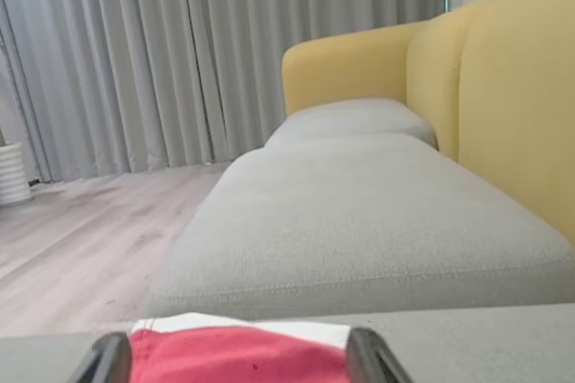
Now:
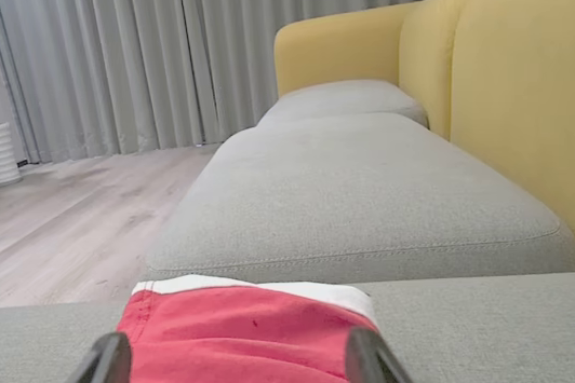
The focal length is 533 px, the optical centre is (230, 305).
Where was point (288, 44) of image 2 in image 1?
[295, 64]
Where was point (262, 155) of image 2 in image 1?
[268, 178]
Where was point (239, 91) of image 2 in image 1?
[248, 109]
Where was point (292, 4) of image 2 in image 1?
[300, 24]
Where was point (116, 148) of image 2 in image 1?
[126, 167]
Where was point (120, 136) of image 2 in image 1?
[130, 155]
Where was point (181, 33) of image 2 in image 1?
[190, 54]
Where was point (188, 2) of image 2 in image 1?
[197, 23]
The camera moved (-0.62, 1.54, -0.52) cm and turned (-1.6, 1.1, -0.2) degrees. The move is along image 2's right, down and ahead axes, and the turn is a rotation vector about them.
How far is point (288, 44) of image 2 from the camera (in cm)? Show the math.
In image 1: (295, 64)
Lens distortion: small
Without the rotation = (295, 64) rotated by (1.6, -1.1, 0.2) degrees = (286, 47)
Disparity in y = 47 − 44 = 3 px, too small to triangulate
Depth ≈ 269.3 cm
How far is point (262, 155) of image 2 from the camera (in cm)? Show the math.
In image 1: (268, 178)
Lens distortion: small
Without the rotation = (268, 178) rotated by (1.6, -1.1, 0.2) degrees = (258, 162)
Disparity in y = 162 − 155 = 7 px, too small to triangulate
Depth ≈ 107.3 cm
